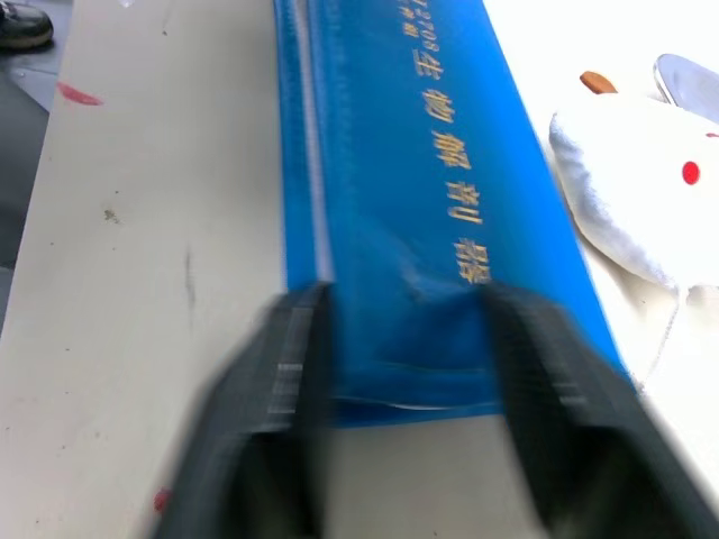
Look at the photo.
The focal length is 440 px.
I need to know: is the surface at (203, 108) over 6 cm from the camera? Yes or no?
yes
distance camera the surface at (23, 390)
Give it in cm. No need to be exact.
8 cm.
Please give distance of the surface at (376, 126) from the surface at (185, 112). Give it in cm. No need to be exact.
Estimated: 5 cm.
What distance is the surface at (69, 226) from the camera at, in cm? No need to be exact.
Somewhere near 10 cm.
